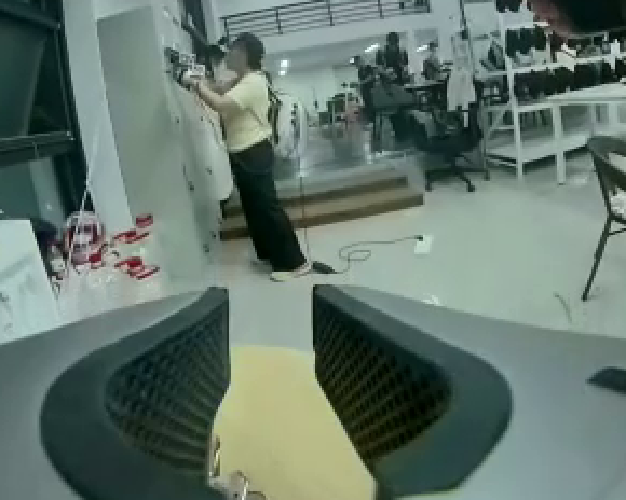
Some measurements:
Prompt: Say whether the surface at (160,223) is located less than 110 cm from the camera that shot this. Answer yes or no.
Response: no

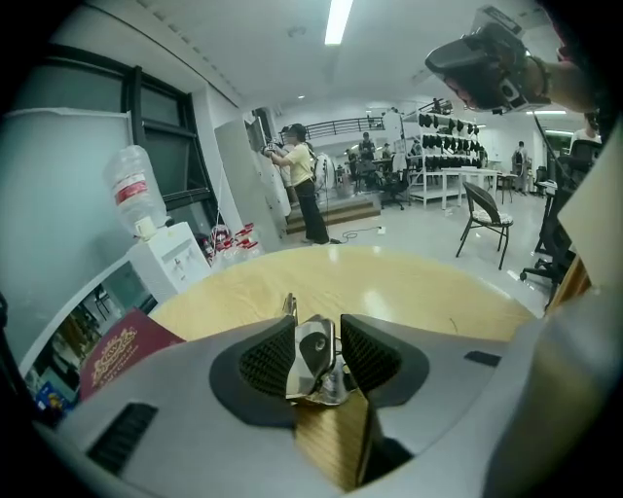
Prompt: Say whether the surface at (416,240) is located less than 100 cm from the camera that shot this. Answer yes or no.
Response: no

